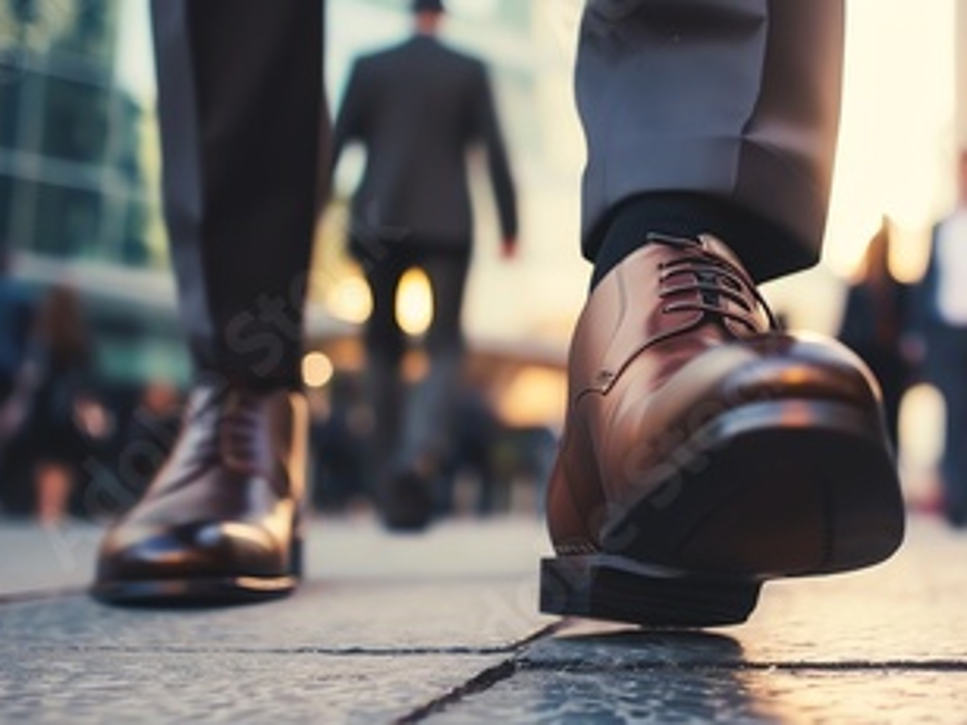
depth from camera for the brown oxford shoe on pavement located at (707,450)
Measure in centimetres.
It's roughly 47.1 centimetres from the lens.
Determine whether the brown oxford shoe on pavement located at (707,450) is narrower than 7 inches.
yes
